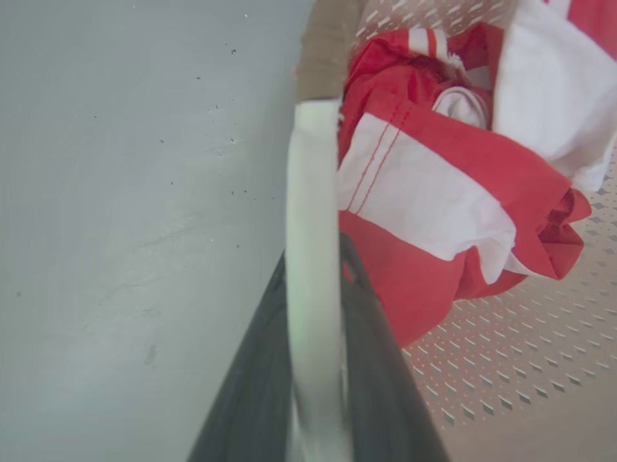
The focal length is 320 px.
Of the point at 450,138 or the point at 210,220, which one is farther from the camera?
the point at 210,220

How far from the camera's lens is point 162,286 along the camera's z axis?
0.279 metres

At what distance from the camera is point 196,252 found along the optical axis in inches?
10.82

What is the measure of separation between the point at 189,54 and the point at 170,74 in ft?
0.072

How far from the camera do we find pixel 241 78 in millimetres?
253

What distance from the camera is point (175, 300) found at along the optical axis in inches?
11.11

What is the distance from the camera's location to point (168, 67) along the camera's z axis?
24.7 centimetres

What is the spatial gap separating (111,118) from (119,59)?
0.148ft

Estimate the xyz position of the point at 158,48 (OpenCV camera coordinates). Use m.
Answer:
(-0.117, -0.142, 0.243)

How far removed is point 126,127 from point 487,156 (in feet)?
0.843

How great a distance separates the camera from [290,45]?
24.8cm

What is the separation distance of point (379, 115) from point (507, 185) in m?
0.077

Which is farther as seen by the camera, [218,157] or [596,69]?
[218,157]

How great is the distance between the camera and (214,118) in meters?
0.258

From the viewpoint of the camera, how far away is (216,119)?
0.846 ft

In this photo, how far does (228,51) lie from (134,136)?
0.101 metres

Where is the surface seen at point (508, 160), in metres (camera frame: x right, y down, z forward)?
(0.102, -0.036, 0.153)

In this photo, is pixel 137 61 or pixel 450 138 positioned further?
pixel 137 61

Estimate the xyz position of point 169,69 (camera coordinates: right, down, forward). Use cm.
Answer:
(-10.9, -12.7, 24.7)

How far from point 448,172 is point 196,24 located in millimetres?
223

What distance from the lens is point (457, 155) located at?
15.6 cm
